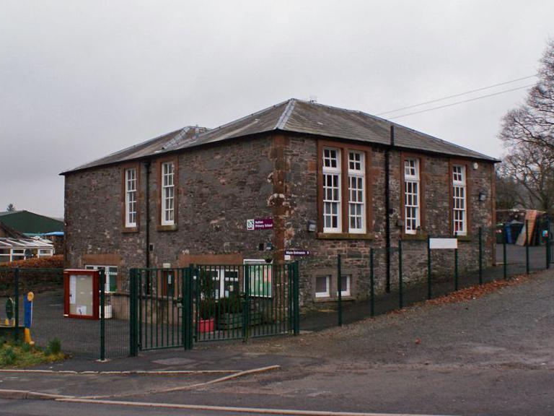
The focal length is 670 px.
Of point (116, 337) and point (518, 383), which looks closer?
point (518, 383)

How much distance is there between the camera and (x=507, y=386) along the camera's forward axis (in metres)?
10.0

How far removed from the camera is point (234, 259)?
69.2 feet

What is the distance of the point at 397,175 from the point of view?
2321 centimetres

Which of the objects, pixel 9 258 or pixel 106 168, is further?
pixel 9 258

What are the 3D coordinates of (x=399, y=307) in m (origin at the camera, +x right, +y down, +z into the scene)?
(3.64, 2.94, 19.69)

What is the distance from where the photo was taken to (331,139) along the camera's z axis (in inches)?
835

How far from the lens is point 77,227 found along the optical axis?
98.1 ft

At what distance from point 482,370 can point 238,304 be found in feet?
21.5

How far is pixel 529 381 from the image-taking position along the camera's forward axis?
1030 centimetres

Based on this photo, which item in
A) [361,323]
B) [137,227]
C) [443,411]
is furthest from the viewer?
[137,227]

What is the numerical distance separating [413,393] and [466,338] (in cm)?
589

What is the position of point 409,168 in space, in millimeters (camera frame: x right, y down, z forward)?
(4773, -1418, 23975)

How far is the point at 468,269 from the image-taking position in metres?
25.5

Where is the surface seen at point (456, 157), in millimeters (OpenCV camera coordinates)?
(6878, -1916, 25394)

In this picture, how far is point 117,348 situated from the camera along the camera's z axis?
50.4 ft

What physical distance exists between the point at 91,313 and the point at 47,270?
4.95 ft

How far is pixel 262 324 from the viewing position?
658 inches

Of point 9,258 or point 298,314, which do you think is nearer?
point 298,314

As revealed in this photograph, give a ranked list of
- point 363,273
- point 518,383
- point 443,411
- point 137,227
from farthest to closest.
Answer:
point 137,227 → point 363,273 → point 518,383 → point 443,411

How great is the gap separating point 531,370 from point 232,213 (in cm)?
1167

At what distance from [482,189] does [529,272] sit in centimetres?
429

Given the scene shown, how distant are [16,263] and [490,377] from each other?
29531mm
